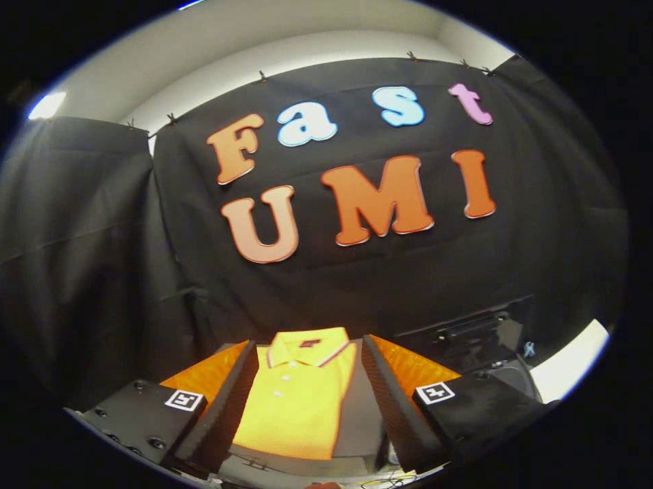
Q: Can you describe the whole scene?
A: This is a wide fisheye view with a gripper's two jaws at the bottom, one on each side of a folded shirt. Behind it, a black cloth hangs across the background, with large colourful letters on it in two rows. A pale wall and ceiling show above the cloth, with a bright light at the upper left.
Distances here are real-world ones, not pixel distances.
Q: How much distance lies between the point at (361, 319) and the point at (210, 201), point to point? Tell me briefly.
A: roughly 33.8 in
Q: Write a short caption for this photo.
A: A gripper faces a folded yellow polo shirt in front of a black curtain with colourful letters spelling "Fast UMI".
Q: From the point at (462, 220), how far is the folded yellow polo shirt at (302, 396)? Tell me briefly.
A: ~33.6 in
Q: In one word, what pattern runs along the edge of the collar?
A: Stripes
